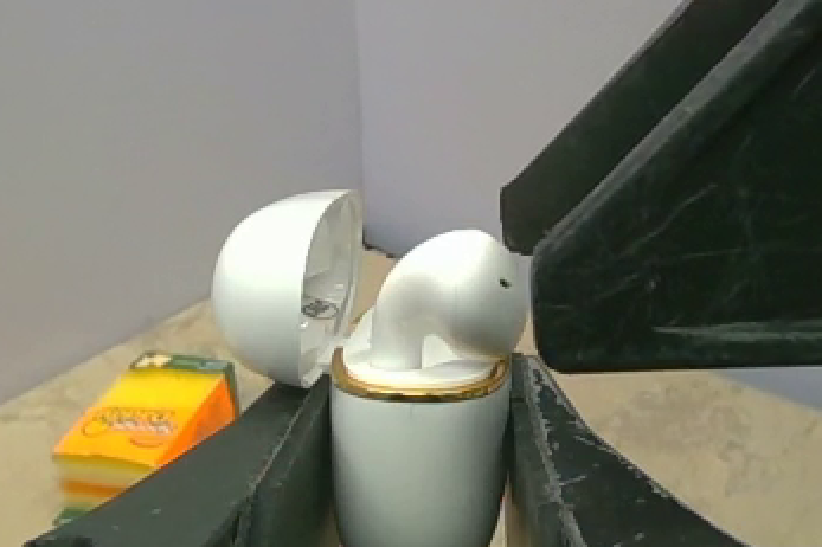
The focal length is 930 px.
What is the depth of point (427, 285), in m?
0.11
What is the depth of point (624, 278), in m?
0.09
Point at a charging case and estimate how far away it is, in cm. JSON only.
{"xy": [418, 436], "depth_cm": 10.5}
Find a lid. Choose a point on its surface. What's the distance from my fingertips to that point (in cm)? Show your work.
Where the fingertips would meet: at (425, 378), depth ~ 14.8 cm
Lid: at (285, 271), depth ~ 10.7 cm
Forward = object depth - fingertip depth = 10.7 - 14.8 = -4.1 cm
Right of the fingertips ~ -1.4 cm
Down from the fingertips ~ -1.9 cm
Straight-line distance = sqrt(forward**2 + right**2 + down**2) = sqrt((-4.1)**2 + (-1.4)**2 + (-1.9)**2) = 4.7 cm
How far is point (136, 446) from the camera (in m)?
0.57
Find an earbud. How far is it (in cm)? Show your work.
Location: (453, 290)
Opposite edges: (435, 238), (449, 343)
Size in the image = sqrt((449 - 435)**2 + (343 - 238)**2) = 106 px
Physical size ~ 1.3 cm
Distance from the camera = focal length * physical size / size in the image = 930 * 1.3 / 106 = 11.4 cm
